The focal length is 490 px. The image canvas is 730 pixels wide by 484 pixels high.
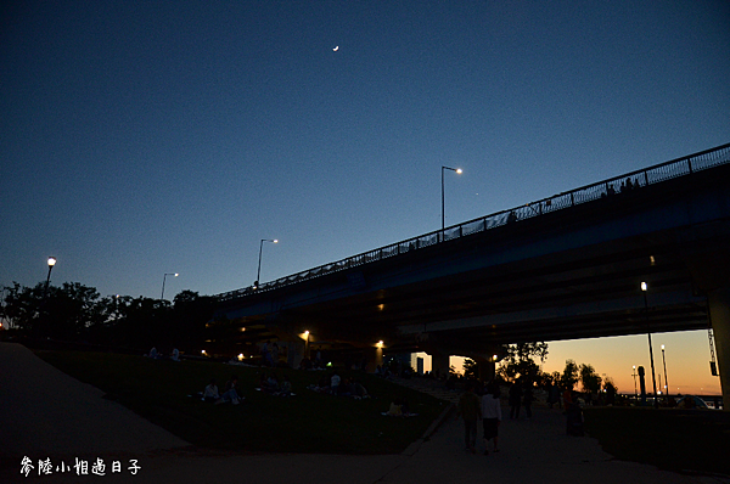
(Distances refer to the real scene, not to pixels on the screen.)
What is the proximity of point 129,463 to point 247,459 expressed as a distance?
230 cm

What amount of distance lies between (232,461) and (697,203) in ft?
78.9

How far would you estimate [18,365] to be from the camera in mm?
20125

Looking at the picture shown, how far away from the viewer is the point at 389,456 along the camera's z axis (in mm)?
11469

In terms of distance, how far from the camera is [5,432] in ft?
35.3

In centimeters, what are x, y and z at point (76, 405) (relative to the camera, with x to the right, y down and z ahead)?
(-858, 486, 1448)

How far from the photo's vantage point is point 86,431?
38.9ft

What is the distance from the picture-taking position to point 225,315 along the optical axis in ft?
188

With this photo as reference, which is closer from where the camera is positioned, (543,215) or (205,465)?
(205,465)

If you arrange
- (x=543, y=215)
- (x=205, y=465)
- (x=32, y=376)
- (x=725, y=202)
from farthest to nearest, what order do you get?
(x=543, y=215)
(x=725, y=202)
(x=32, y=376)
(x=205, y=465)

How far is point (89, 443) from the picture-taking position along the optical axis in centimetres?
1088

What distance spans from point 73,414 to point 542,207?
25202 millimetres

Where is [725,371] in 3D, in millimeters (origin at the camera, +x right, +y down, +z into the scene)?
(18368, 6598, 24828)

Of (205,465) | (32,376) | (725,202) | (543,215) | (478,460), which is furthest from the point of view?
(543,215)

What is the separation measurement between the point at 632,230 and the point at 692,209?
9.14ft

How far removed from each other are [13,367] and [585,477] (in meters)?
20.7

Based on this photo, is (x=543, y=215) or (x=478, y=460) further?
(x=543, y=215)

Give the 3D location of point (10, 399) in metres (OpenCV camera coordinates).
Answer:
(-10.15, 4.51, 13.96)

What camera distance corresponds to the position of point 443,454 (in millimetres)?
11914

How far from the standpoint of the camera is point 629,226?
25359 mm

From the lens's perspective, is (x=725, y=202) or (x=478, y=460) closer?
(x=478, y=460)

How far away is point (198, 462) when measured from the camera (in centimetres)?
958

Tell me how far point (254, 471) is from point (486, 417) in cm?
594
